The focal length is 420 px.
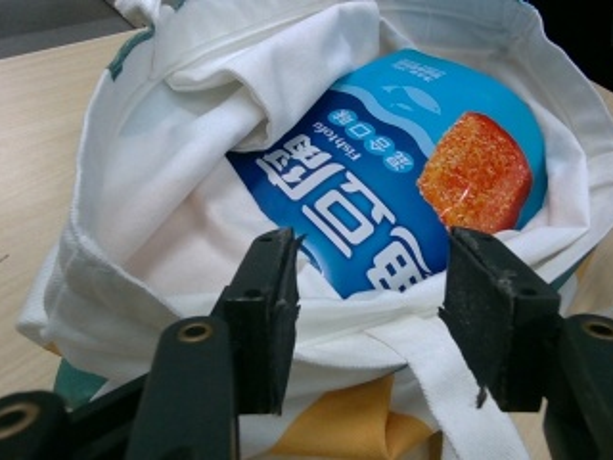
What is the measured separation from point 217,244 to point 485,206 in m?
0.15

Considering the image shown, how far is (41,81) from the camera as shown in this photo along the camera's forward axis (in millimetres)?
364

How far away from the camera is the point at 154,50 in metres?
0.19

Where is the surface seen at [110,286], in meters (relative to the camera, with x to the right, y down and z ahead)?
(-0.052, 0.015, 0.114)

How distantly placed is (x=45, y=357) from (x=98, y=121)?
14.3 cm

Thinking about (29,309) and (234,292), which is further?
(29,309)

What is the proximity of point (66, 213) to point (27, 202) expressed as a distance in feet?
0.09

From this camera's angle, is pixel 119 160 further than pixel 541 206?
No

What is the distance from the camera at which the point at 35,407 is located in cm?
5.8

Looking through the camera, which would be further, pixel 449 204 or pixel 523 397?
pixel 449 204

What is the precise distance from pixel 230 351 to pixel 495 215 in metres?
0.21

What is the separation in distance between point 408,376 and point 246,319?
0.12m

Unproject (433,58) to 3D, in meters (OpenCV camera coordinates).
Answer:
(0.089, -0.119, 0.282)

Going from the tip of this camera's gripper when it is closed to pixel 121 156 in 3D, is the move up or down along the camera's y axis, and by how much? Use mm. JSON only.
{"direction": "up", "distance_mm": 39}

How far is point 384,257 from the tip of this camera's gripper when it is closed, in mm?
94

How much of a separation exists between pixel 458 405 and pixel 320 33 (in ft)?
0.69

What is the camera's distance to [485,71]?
285 millimetres

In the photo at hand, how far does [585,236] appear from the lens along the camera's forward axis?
20.4cm

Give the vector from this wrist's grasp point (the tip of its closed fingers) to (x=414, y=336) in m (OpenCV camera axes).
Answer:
(0.020, 0.031, 0.036)

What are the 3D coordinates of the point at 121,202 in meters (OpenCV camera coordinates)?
(-0.073, -0.011, 0.171)

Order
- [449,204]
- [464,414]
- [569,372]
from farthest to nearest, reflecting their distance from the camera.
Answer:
[449,204] → [464,414] → [569,372]

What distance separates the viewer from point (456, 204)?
0.733ft

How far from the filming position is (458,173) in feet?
0.75

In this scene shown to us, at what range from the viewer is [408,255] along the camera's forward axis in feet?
0.68

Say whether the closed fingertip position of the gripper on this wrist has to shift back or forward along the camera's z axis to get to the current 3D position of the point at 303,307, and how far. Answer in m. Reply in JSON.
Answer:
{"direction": "forward", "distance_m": 0.041}

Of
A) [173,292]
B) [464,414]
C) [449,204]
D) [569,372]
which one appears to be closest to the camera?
[569,372]

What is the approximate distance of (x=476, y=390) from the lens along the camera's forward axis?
135 mm
